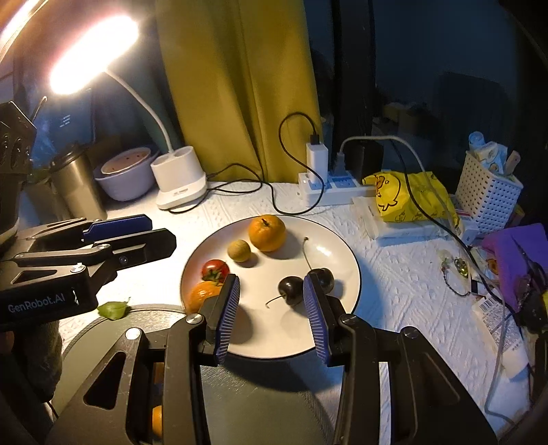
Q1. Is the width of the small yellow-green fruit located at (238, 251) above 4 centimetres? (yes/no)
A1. No

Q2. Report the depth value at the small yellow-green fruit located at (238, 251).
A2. 22.6 centimetres or so.

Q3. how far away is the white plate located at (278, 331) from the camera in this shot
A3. Around 16.9 centimetres.

